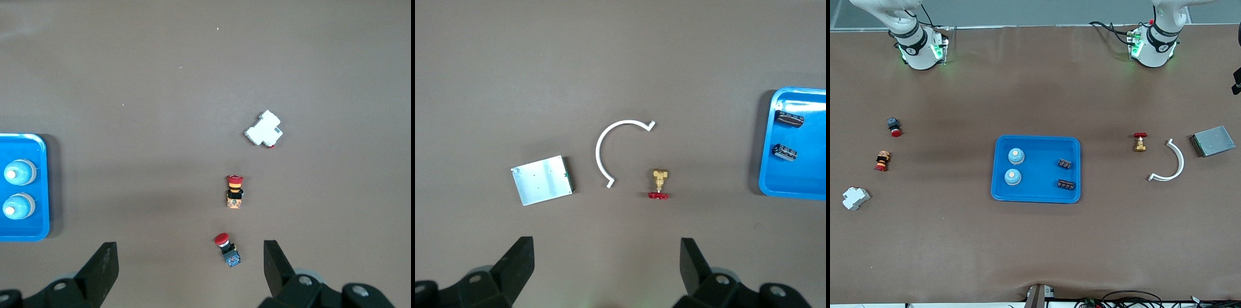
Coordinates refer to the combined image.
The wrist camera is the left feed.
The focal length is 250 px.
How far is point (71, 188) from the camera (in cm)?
62.3
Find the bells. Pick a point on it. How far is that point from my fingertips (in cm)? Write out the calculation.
Where the fingertips would meet: pixel (190, 245), depth ≈ 16.4 cm
Bells: pixel (19, 172), depth ≈ 57.9 cm
Forward = object depth - fingertip depth = 57.9 - 16.4 = 41.5 cm
Right of the fingertips ≈ -43.1 cm
Down from the fingertips ≈ -1.9 cm
Straight-line distance = √(forward² + right² + down²) = √(41.5² + (-43.1)² + (-1.9)²) = 59.9 cm
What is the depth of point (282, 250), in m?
0.64
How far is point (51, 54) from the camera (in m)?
0.59
